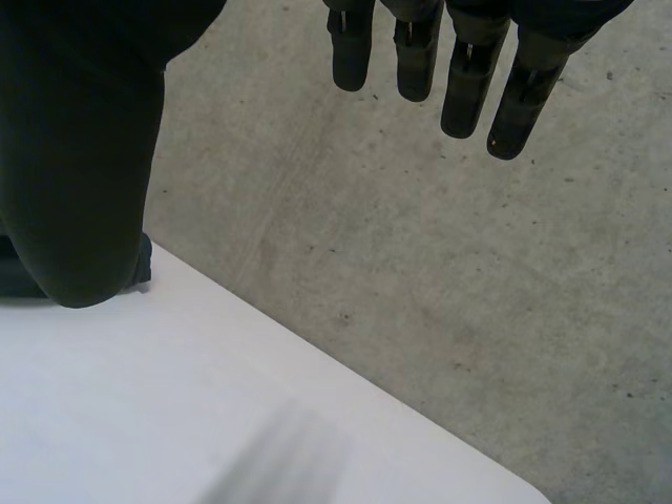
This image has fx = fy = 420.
Depth of the spot at (617, 333) from the viewer (centimeters)? Say it as you would aloud. Sixty-one centimetres.
Depth estimate for the spot at (660, 223), please. Measure in centimeters. Say it as you would aloud. Fifty-eight centimetres.
Taking depth into account, what's the distance between the spot at (488, 401) and the spot at (120, 412) (centimeters)? Say it as you would aloud. Fifty-five centimetres.
How far back from the lens is the spot at (589, 138) (centimeters)? Say it as you would aloud. Sixty centimetres.
what is distance of the spot at (120, 412) to the camera
Measure in centimeters. Say it as you would aloud. Forty centimetres.
Please report the distance between the lens and the spot at (425, 198). Measure in centimeters. Say it as you would aloud. Sixty-seven centimetres.
Determine whether the spot at (190, 60) is positioned at a distance of less than 30 centimetres from the camera. Return a boolean. False
